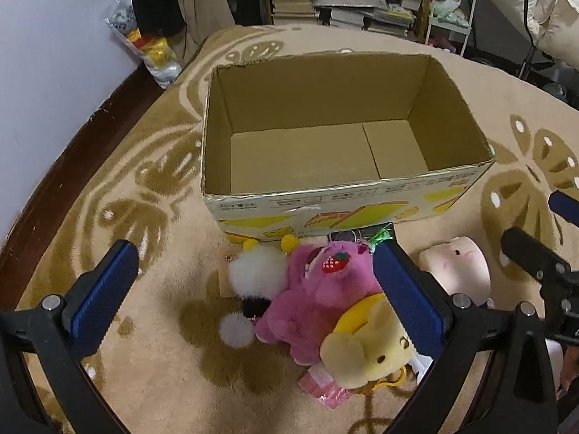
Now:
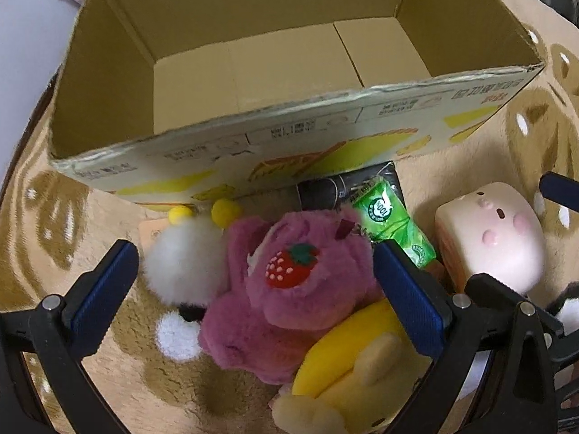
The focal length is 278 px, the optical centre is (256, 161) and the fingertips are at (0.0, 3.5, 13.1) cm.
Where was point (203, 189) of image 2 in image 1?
[274, 228]
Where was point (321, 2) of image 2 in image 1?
[356, 109]
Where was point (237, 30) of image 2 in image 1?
[295, 122]
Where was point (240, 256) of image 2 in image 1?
[299, 266]
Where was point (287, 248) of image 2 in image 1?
[333, 255]
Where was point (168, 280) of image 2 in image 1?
[251, 280]
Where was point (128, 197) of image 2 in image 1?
[226, 227]
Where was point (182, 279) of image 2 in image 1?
[260, 280]
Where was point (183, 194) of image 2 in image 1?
[260, 230]
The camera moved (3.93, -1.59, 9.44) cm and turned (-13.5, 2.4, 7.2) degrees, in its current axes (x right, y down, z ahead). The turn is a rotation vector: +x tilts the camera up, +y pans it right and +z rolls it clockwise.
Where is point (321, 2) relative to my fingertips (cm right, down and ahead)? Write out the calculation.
In image 1: (356, 109)
Lens distortion: too large to triangulate
Estimated depth: about 20.3 cm
Right of the camera: about 5.6 cm
Down from the camera: about -13.5 cm
From the fingertips = (right, down, depth) - fingertips = (5.6, -13.5, 20.3) - (0.0, 3.5, 13.1) = (5.6, -17.0, 7.2) cm
Would closing now pinch that exact spot? no
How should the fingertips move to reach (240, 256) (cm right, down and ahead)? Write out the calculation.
In image 1: (299, 266)
Lens distortion: too large to triangulate
Estimated depth: about 12.2 cm
Right of the camera = (x - centre x) * depth / focal length = (240 - 256) * 12.2 / 278 = -0.7 cm
Down from the camera = (y - centre y) * depth / focal length = (256 - 161) * 12.2 / 278 = 4.2 cm
From the fingertips = (right, down, depth) - fingertips = (-0.7, 4.2, 12.2) - (0.0, 3.5, 13.1) = (-0.7, 0.7, -0.9) cm
Would closing now pinch that exact spot? yes
